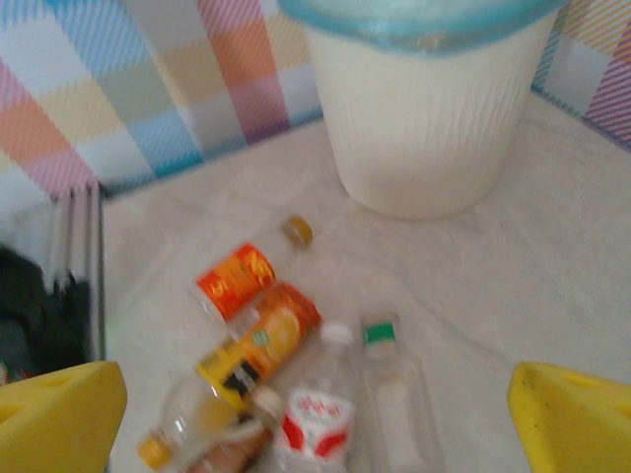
which is nearer, point 252,194 or the green cap at 379,333
Tell me briefly.
Answer:
the green cap at 379,333
Quick one: how much further out is point 122,73 than point 600,403? Tell me briefly.
Answer:
49.2 centimeters, approximately.
Verify: point 504,367 has smaller depth from the camera than point 103,144. Write 1 for yes and 0 for no.
Answer:
1
How far back from the lens is point 437,276? Tell me briefly.
Answer:
43.8 centimeters or so.
what is distance of point 567,231 to the camera
Tell me briefly.
Answer:
Somewhere near 44.5 centimeters.
